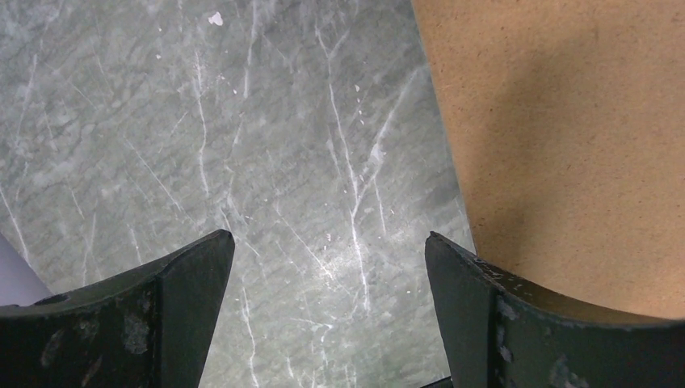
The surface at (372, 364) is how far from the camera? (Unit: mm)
391mm.
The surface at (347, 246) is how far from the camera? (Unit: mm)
353mm.
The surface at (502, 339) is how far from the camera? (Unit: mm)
78mm.
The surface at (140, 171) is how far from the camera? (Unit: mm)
344mm.
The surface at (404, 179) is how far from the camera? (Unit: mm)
331mm.
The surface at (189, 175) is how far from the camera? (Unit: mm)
342mm.
